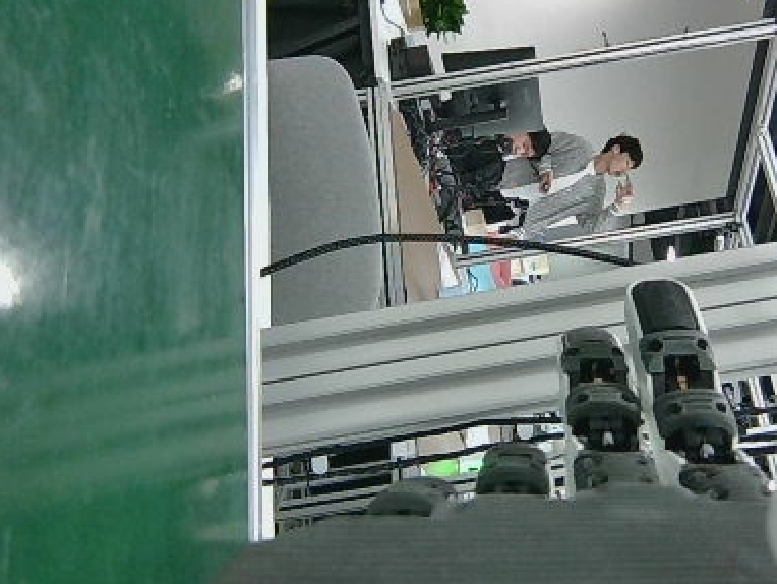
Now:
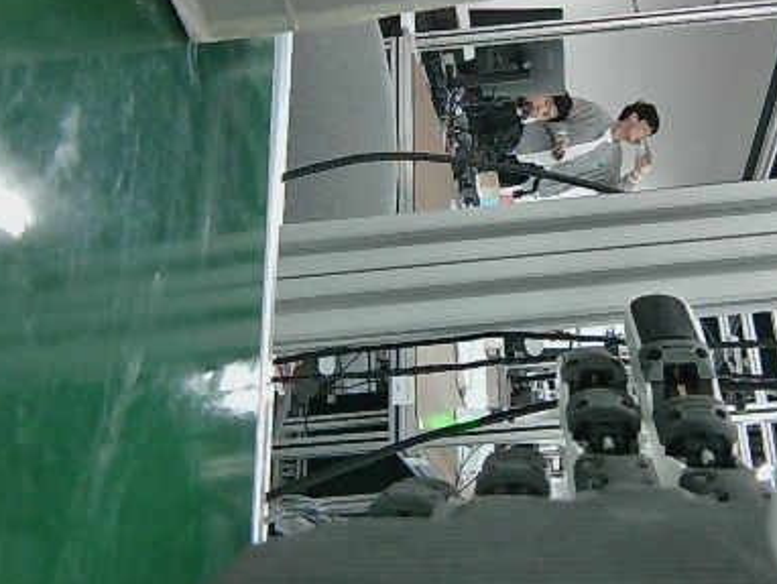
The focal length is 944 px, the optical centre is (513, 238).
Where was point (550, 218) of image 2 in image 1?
[540, 300]
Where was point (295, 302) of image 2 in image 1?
[284, 405]
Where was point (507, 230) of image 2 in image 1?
[498, 315]
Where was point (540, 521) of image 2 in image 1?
on the gripper
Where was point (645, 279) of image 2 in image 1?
hidden
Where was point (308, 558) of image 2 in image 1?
on the gripper
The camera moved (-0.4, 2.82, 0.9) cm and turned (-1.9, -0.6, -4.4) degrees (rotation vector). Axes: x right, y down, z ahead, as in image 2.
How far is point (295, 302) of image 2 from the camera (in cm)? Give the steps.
In image 1: (284, 405)
Lens distortion: small
Corrected for the turn = (284, 405) rotated by (1.9, 0.6, 4.4) degrees = (285, 355)
Shift in y = 355 - 302 = 53 px
Pixels from centre = 355 - 238 = 117 px
Depth = (focal length * move down - pixels from centre * move ahead) / shift = (944 * 2.82 - 117 * 0.9) / 53 = (2662.08 - 105.3) / 53 = 2556.78 / 53 = 48.2 cm
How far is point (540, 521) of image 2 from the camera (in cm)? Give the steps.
In image 1: it moves with the camera, so can't triangulate
Depth: about 9.4 cm
